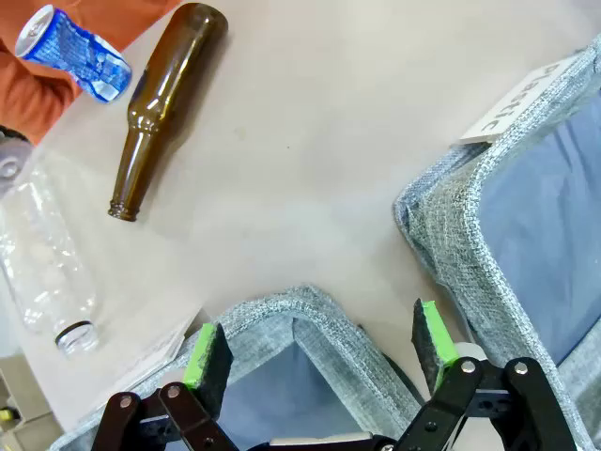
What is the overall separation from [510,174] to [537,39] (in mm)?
160

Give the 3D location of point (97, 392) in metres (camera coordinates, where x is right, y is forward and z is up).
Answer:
(-0.208, 0.277, -0.165)

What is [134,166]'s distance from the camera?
249 millimetres

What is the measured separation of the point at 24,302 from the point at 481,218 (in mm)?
478

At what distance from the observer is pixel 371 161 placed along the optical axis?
25.5cm

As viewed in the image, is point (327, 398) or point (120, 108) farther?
point (120, 108)

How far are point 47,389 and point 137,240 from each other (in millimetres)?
234

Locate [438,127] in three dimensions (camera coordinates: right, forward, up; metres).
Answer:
(0.109, 0.248, 0.082)

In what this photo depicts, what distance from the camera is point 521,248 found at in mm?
219

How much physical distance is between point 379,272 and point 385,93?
5.67 inches

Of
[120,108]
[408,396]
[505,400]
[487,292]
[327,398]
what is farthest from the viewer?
[120,108]

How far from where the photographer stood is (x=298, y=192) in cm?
26.2

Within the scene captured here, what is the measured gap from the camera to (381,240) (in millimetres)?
248

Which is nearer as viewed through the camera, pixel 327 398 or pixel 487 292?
pixel 487 292

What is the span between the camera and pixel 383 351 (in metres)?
0.239

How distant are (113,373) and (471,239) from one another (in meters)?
0.322

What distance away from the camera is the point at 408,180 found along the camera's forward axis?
0.817 ft

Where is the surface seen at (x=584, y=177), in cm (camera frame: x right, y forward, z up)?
(23.6, 21.0, 4.4)

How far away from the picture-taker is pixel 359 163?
0.256 meters

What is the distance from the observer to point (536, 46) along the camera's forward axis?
237 millimetres

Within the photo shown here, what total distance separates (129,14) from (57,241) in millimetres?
267

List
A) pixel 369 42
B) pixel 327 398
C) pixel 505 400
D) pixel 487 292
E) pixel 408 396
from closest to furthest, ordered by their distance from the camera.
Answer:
1. pixel 505 400
2. pixel 487 292
3. pixel 408 396
4. pixel 327 398
5. pixel 369 42
